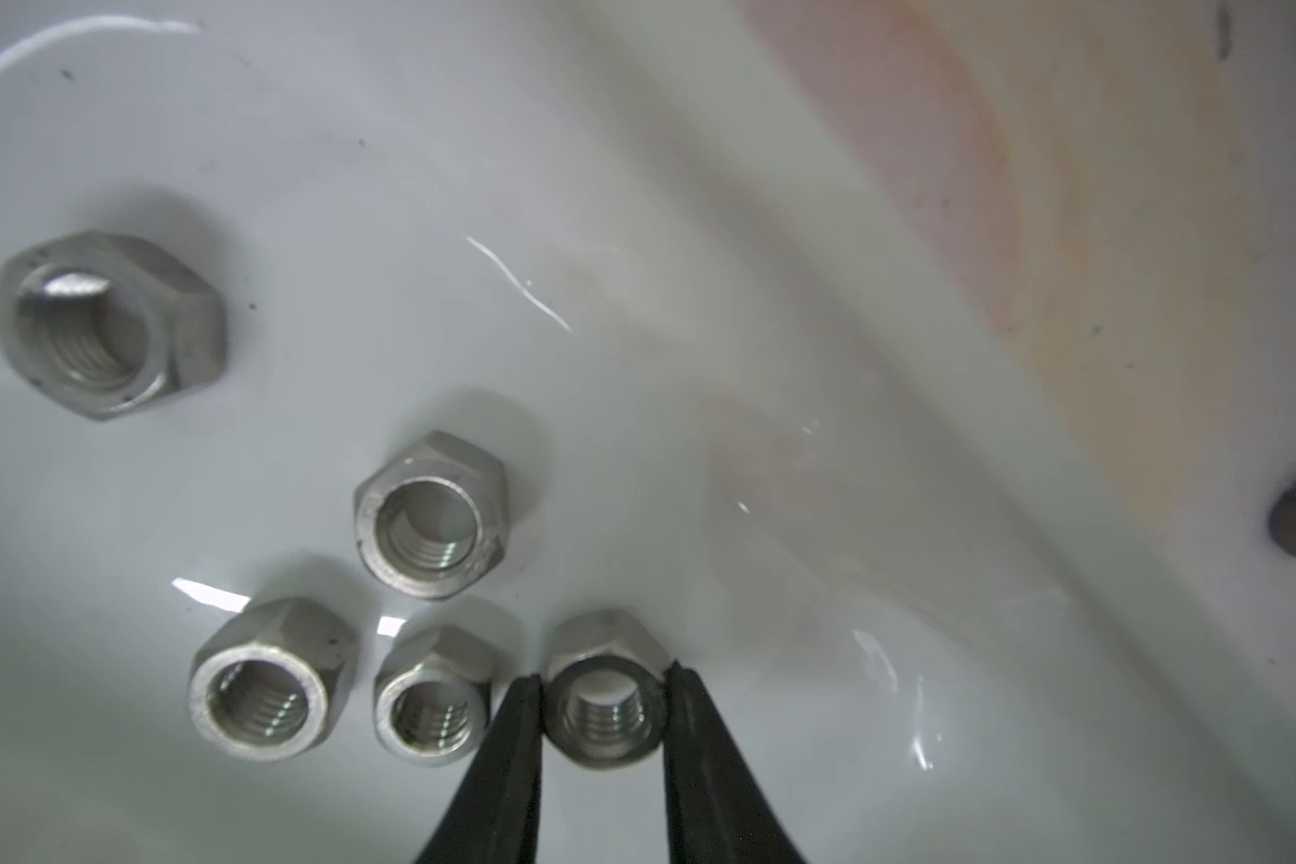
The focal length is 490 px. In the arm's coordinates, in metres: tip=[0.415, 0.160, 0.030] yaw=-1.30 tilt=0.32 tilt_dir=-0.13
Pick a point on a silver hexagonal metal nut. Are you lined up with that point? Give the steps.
Silver hexagonal metal nut: at (434, 682)
Where the gripper would land: (600, 701)
Gap right in the picture ~ -0.032 m
Gap up in the picture ~ 0.003 m
Picture right, in the arm's axes = (cos(yaw), sin(yaw)) = (cos(-1.30), sin(-1.30)) = (0.267, -0.964)
Picture up, in the arm's axes = (-sin(yaw), cos(yaw)) = (0.964, 0.267)
Move = gap right * picture right + gap up * picture up = -0.032 * (0.267, -0.964) + 0.003 * (0.964, 0.267) = (-0.006, 0.032) m
Target = tip + move = (0.415, 0.160) + (-0.006, 0.032) = (0.409, 0.192) m
Length of the move = sqrt((-0.006)**2 + 0.032**2) = 0.033 m
Lined up (within 0.02 m)? 0.033 >= 0.02, so no
